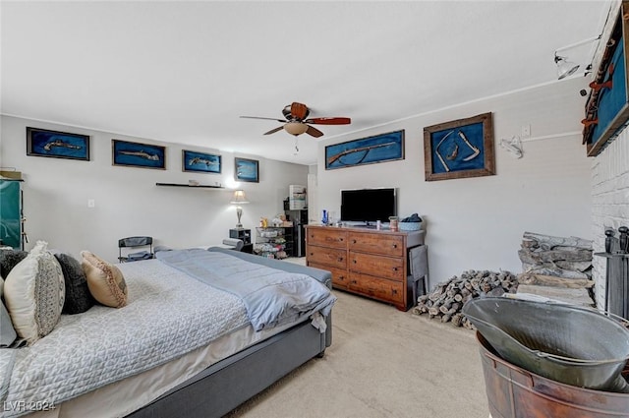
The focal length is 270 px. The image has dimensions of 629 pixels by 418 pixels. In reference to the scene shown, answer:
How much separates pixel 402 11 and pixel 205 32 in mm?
1296

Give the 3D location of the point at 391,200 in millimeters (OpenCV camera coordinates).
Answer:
(1076, -123, 3707)

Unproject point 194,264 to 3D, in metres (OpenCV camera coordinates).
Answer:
(-1.13, 0.52, 2.50)

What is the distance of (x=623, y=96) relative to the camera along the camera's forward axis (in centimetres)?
114

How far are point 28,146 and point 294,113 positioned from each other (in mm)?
3533

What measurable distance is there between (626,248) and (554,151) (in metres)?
1.87

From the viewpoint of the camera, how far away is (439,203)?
335cm

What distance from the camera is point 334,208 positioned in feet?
14.9

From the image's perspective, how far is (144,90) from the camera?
2.68 meters

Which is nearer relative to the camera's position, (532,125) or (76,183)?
(532,125)

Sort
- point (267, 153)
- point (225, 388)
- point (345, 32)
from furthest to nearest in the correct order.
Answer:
point (267, 153), point (345, 32), point (225, 388)

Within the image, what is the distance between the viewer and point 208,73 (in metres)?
2.35

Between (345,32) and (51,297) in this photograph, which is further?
(345,32)

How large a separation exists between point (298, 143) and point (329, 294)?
324 centimetres

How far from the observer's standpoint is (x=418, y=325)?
2.79m

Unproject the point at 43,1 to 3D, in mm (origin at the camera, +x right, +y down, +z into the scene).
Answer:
(-1551, -1188, 1523)

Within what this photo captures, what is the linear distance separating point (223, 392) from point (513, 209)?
3.11 m

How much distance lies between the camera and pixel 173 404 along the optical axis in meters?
1.33

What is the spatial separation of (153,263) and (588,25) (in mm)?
4029

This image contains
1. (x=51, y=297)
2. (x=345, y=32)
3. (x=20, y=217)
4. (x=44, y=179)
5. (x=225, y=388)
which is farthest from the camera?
(x=44, y=179)

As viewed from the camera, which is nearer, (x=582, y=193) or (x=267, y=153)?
(x=582, y=193)

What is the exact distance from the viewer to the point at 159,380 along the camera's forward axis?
130 centimetres

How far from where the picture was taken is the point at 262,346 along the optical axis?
1.71 metres
